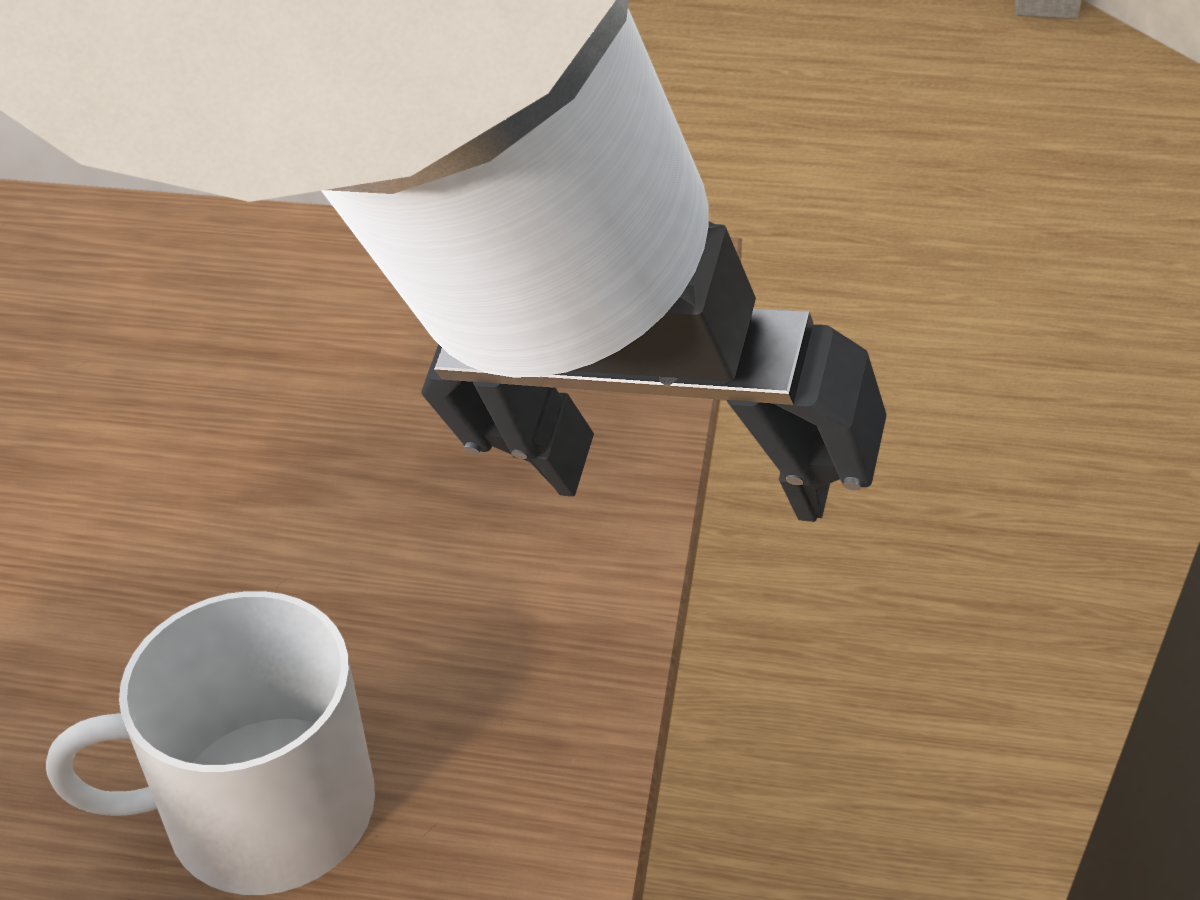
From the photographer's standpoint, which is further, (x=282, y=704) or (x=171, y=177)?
(x=282, y=704)

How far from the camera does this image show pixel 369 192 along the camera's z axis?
10.55 inches

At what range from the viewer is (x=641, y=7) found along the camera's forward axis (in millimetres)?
2991

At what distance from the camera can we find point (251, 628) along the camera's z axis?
2.109ft

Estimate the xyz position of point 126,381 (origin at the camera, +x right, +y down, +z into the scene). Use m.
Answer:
(-0.269, -0.039, 0.864)

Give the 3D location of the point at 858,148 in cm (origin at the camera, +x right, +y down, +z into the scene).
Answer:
(44.3, -51.7, 261.2)

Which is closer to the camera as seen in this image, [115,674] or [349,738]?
[349,738]

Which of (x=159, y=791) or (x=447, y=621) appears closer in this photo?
(x=159, y=791)

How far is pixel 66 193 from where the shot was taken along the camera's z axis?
100.2cm

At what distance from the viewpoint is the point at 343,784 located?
614mm

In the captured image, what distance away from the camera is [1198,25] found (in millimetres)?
2768

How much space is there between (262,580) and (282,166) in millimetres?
557

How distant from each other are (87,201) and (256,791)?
0.548 m

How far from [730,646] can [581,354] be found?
5.051ft

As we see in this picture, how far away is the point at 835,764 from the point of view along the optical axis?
5.594 ft

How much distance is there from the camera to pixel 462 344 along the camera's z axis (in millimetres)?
323

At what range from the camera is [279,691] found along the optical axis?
2.207ft

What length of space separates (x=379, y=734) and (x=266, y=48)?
514 millimetres

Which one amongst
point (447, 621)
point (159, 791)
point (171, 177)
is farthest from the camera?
point (447, 621)

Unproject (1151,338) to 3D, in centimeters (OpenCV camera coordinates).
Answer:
(80.8, -16.3, 223.2)

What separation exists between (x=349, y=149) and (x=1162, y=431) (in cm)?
203.5

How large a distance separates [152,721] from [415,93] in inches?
18.45

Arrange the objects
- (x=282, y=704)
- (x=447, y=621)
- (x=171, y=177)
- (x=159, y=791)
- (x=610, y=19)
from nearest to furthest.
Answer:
(x=171, y=177), (x=610, y=19), (x=159, y=791), (x=282, y=704), (x=447, y=621)
